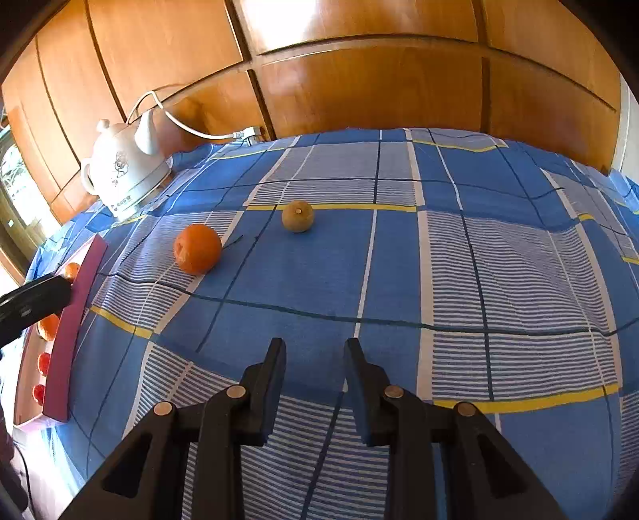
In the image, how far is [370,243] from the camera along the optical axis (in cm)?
17.5

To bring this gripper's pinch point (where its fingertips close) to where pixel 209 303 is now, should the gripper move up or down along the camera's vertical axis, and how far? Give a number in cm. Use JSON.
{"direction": "up", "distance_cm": 1.9}

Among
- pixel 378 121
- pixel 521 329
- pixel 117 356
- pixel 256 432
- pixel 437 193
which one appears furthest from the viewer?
pixel 378 121

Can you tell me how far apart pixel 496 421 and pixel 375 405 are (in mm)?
75

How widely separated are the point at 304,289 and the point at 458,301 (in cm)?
9.8

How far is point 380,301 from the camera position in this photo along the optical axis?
0.143m

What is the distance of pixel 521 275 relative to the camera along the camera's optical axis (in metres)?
0.127

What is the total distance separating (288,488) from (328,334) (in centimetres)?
8.7

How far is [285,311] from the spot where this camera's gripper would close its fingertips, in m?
0.034

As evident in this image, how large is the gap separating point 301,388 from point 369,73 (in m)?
0.418

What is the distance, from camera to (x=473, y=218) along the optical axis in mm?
169

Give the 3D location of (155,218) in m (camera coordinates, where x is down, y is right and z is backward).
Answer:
(-0.084, -0.220, -0.280)

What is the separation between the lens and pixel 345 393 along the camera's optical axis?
11.3 centimetres

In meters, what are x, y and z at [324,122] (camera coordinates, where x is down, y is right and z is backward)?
(-0.271, 0.016, -0.362)

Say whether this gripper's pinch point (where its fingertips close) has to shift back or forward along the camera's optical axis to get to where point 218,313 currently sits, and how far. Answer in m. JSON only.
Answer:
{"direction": "forward", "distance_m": 0.031}

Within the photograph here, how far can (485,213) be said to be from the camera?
17.0 centimetres

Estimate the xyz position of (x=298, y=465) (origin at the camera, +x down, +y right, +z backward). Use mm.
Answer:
(87, -8, -91)

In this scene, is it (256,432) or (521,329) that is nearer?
(256,432)

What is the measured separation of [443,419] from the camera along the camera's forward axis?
0.063 m

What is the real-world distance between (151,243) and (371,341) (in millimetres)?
260

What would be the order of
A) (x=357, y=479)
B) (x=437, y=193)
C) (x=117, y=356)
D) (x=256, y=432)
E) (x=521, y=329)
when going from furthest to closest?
(x=437, y=193)
(x=117, y=356)
(x=521, y=329)
(x=357, y=479)
(x=256, y=432)

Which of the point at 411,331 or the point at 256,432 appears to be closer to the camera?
the point at 256,432

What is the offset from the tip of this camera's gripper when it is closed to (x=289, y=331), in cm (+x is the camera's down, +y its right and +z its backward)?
(-0.6, -1.6, -1.3)

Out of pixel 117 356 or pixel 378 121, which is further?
pixel 378 121

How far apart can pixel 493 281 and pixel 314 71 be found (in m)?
0.389

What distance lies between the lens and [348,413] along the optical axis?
0.345 ft

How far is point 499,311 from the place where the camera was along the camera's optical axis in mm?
118
